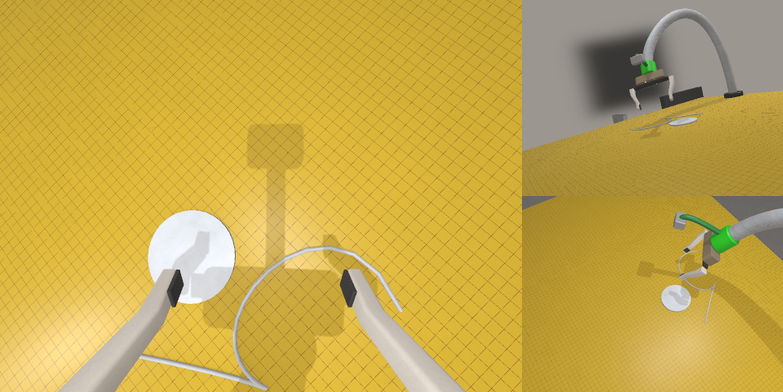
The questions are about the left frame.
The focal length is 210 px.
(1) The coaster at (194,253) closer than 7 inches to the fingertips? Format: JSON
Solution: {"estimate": true}
